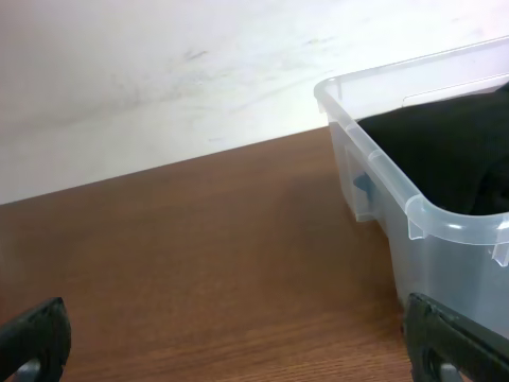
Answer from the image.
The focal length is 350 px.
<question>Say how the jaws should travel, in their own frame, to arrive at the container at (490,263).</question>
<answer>right by 0.125 meters / down by 0.034 meters / forward by 0.065 meters</answer>
